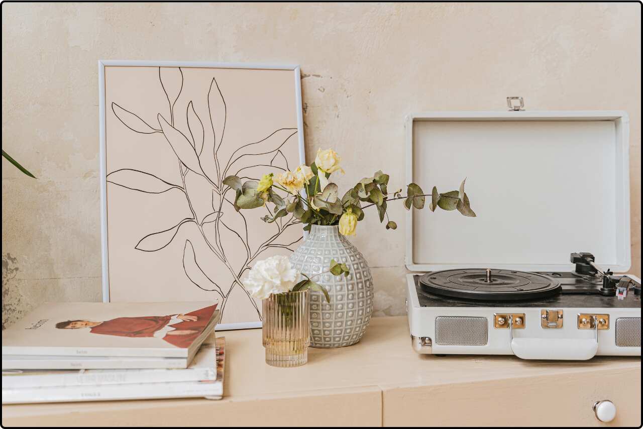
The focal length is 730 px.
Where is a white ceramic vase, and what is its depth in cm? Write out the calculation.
Pixel: (340, 288)
Edges: (323, 226), (346, 344)
Apparent size = sqrt((346 - 323)^2 + (344 - 226)^2) = 120 px
Actual size: about 18.1 cm
Depth = focal length * actual size / apparent size = 730 * 18.1 / 120 = 110.1 cm
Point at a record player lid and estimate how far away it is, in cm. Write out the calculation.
Pixel: (521, 188)
Edges: (408, 181), (627, 186)
Apparent size = sqrt((627 - 408)^2 + (186 - 181)^2) = 219 px
Actual size: about 38.9 cm
Depth = focal length * actual size / apparent size = 730 * 38.9 / 219 = 129.7 cm
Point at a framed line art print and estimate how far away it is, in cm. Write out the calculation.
Pixel: (189, 174)
Edges: (177, 300), (206, 62)
Apparent size = sqrt((206 - 177)^2 + (300 - 62)^2) = 240 px
Actual size: about 39.7 cm
Depth = focal length * actual size / apparent size = 730 * 39.7 / 240 = 120.8 cm
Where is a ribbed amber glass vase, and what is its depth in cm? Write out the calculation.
Pixel: (287, 328)
Edges: (285, 367), (288, 292)
Apparent size = sqrt((288 - 285)^2 + (367 - 292)^2) = 75 px
Actual size: about 10.6 cm
Depth = focal length * actual size / apparent size = 730 * 10.6 / 75 = 103.2 cm
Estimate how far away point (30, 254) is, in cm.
120.2
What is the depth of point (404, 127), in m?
1.286
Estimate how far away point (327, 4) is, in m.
1.261
